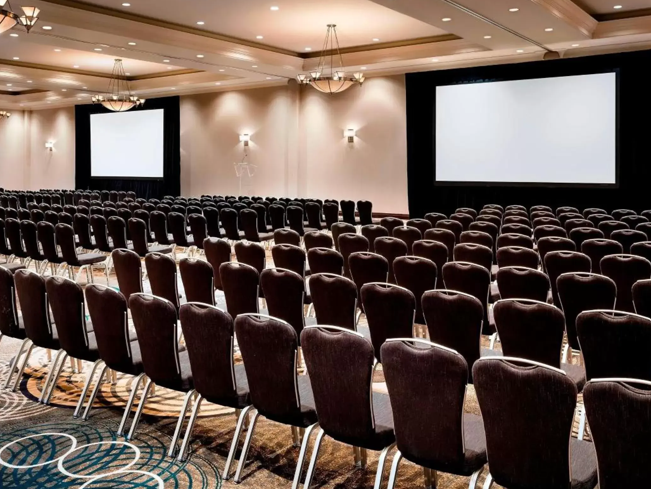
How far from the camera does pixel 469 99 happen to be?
1648cm

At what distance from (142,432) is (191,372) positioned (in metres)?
0.54

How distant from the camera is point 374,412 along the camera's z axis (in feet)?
10.7

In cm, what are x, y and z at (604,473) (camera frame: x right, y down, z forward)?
(100, 82, 237)

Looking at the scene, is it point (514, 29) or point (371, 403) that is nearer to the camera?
point (371, 403)

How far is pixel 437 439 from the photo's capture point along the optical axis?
276cm

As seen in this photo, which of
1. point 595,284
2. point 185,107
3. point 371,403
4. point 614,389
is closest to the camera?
point 614,389

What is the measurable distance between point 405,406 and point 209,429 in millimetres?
1703

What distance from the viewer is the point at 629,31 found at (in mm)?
13002

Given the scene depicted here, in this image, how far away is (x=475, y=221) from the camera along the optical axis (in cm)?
946

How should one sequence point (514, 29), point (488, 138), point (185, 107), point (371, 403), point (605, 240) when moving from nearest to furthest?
point (371, 403), point (605, 240), point (514, 29), point (488, 138), point (185, 107)

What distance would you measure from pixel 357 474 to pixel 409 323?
1085 mm

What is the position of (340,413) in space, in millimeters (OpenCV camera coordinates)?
(68, 777, 3074)

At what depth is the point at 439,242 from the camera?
669 cm

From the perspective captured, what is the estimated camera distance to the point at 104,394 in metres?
4.74

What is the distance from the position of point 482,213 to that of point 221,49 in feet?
25.5

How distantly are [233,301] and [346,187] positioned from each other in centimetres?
1418

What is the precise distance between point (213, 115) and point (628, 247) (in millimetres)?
16613

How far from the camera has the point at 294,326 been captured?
4.89 meters

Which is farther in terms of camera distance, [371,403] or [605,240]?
[605,240]

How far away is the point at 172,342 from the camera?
3.74m

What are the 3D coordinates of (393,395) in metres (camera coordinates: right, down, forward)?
(0.29, 0.65, 2.88)

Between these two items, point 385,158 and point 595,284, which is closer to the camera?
point 595,284
